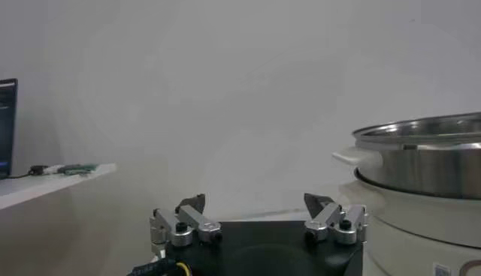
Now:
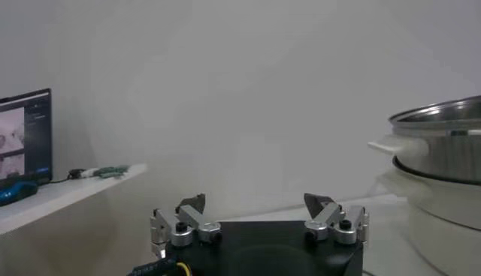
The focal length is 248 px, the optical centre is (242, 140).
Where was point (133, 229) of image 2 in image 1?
[97, 231]
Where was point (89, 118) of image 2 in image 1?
[58, 113]
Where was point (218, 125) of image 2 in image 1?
[193, 129]
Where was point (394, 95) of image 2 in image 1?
[361, 112]
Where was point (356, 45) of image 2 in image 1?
[329, 62]
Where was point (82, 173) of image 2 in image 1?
[45, 170]
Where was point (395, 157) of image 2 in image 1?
[357, 167]
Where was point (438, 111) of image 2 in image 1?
[396, 129]
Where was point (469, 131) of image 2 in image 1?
[418, 146]
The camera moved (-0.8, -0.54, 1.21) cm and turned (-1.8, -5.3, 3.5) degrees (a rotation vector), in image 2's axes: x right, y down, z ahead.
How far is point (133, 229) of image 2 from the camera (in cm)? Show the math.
Same point in image 1: (97, 231)
Lens distortion: small
With the camera's turn undone = (97, 231) rotated by (1.8, 5.3, -3.5) degrees = (133, 226)
Shift in y = 226 - 229 = -3 px, too small to triangulate
Estimated depth ≈ 75.9 cm
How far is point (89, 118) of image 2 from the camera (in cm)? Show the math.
Same point in image 1: (58, 113)
Lens distortion: small
With the camera's turn undone = (58, 113) rotated by (1.8, 5.3, -3.5) degrees = (89, 117)
Shift in y = 117 - 118 = -1 px, too small to triangulate
Estimated depth ≈ 74.1 cm
